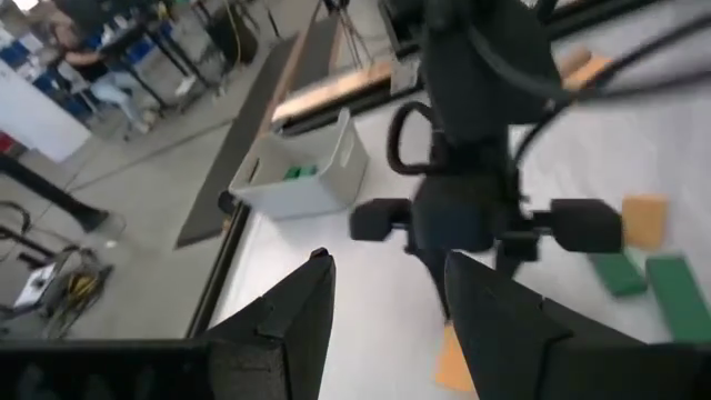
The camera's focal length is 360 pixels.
Operator: What is the depth value of the green block at (x=620, y=277)? Use mm.
Robot: Approximately 291 mm.
Operator: What's the planar correction from the current tool axis to the green block at (x=620, y=277)? Use mm.
Robot: 203 mm to the right / 101 mm down.
Operator: How far must the fingertips go to be at the tan block at (x=646, y=207)? Use mm.
Robot: Approximately 317 mm.
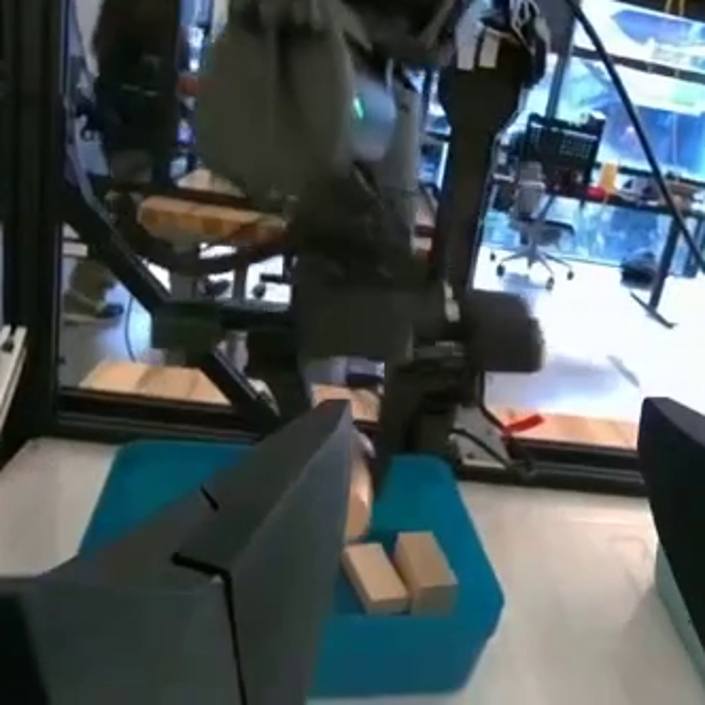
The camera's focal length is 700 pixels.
Operator: What is the depth value of the tan block at (x=421, y=563)? Use mm.
Robot: Approximately 498 mm.
Operator: What's the planar correction from the current tool axis to the tan block at (x=421, y=563)? Use mm.
Robot: 32 mm to the left / 286 mm down.
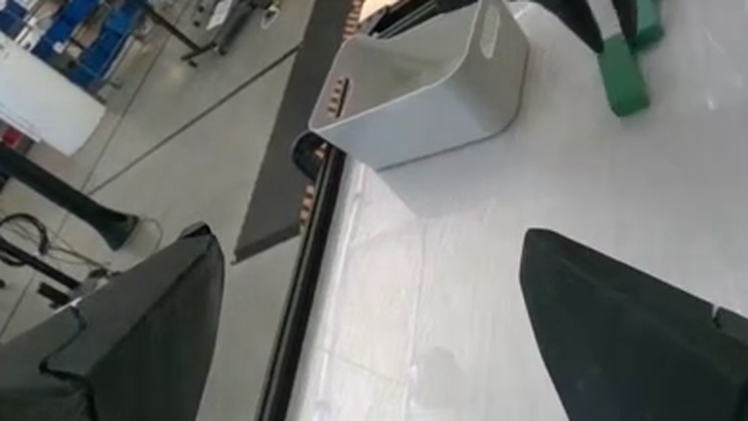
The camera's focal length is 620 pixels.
Operator: What is the depth value of the green block at (x=626, y=88)? Use mm.
Robot: Approximately 430 mm.
